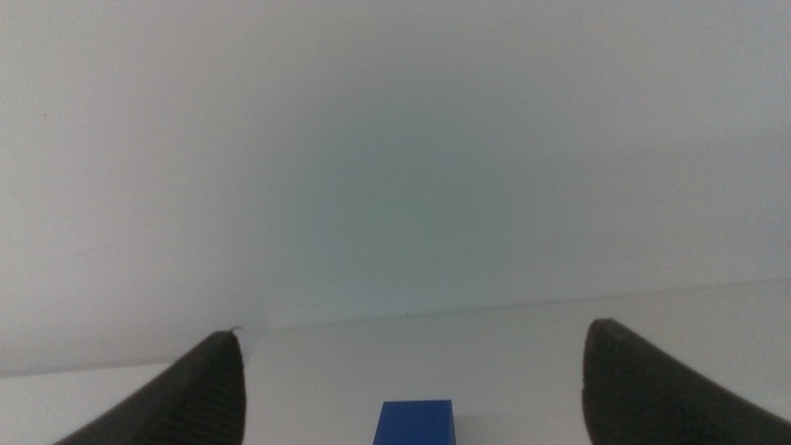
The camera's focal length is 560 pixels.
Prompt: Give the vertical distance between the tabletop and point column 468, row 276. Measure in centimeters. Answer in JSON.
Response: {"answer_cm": 4.3}

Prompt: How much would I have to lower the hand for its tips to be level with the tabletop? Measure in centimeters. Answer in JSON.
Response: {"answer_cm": 23.3}

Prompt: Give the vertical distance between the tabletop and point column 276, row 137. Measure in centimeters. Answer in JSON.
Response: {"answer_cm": 22.8}

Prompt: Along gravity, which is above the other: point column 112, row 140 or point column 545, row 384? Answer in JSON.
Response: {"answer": "point column 112, row 140"}

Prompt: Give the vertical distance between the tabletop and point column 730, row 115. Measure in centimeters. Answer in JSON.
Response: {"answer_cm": 19.1}

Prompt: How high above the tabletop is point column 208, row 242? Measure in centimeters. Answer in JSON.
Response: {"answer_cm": 11.9}

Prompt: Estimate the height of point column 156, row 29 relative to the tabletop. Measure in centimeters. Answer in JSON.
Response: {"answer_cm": 34.9}

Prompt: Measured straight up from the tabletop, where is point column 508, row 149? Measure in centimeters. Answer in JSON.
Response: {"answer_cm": 18.4}

